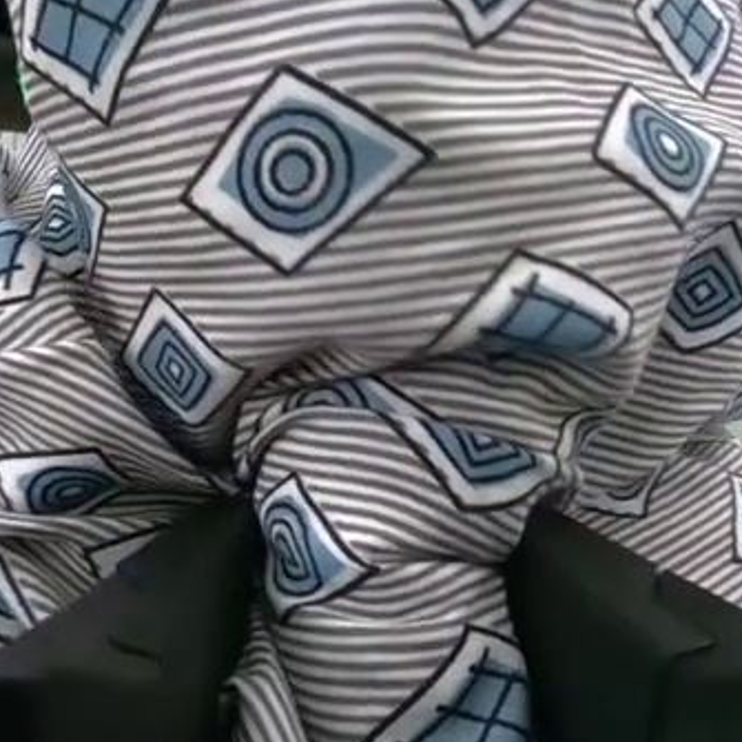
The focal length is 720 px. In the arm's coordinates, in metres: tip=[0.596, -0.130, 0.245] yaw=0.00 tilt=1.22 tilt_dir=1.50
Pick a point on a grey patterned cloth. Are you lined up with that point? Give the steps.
Grey patterned cloth: at (353, 271)
Where the gripper would land, going straight down: (369, 506)
Offset right in the image ~ -0.012 m
Offset up in the image ~ -0.002 m
Image right, in the arm's axes = (cos(yaw), sin(yaw)) = (cos(0.00), sin(0.00)) = (1.000, 0.000)
Image up, in the arm's axes = (-sin(yaw), cos(yaw)) = (0.000, 1.000)
Move = offset right * image right + offset up * image up = -0.012 * (1.000, 0.000) + (-0.002) * (0.000, 1.000) = (-0.012, -0.002) m
Target = tip + move = (0.596, -0.130) + (-0.012, -0.002) = (0.584, -0.132) m
Length of the move = sqrt((-0.012)**2 + (-0.002)**2) = 0.012 m
Lined up (within 0.02 m)? 0.012 < 0.02, so yes
